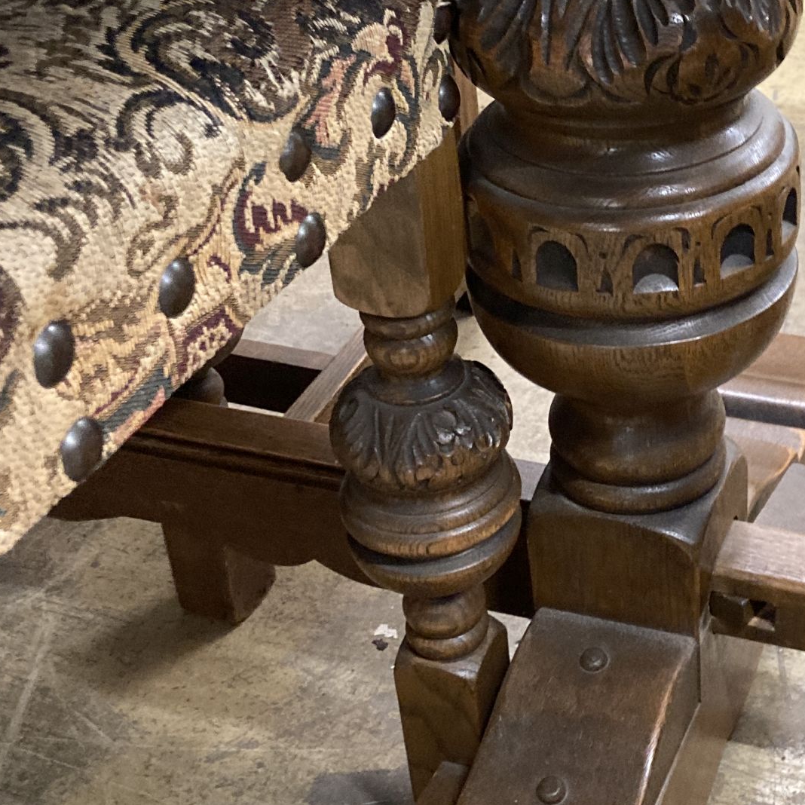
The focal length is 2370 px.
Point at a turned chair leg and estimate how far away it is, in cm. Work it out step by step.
Location: (427, 461)
Endpoints: (403, 184), (451, 757)
Size in the image = √((451 − 403)² + (757 − 184)²) = 575 px
Actual size ≈ 30.9 cm
Depth = focal length × actual size ÷ size in the image = 2370 × 30.9 ÷ 575 = 127.4 cm
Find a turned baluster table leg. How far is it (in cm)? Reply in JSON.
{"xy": [626, 160], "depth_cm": 125.8}
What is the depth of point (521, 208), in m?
1.265
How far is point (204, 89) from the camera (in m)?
1.100
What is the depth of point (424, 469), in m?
1.263
